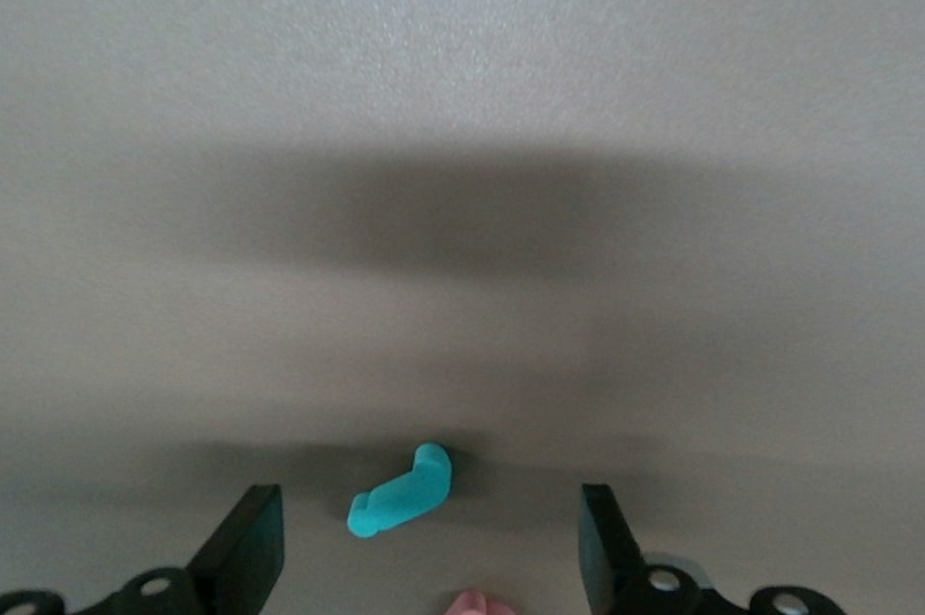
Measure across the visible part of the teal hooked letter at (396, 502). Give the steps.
True size ~ 3.4 cm
Edge pixels: (354, 535), (450, 460)
Size in the image = sqrt((450 - 354)**2 + (535 - 460)**2) = 122 px
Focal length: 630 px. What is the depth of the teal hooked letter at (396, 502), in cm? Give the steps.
Depth = focal length * true size / size in the image = 630 * 3.4 / 122 = 17.6 cm
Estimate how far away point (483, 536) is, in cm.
18.5
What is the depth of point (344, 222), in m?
0.159
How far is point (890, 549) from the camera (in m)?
0.187
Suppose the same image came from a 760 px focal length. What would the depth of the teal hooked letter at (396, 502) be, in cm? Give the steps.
Depth = focal length * true size / size in the image = 760 * 3.4 / 122 = 21.2 cm
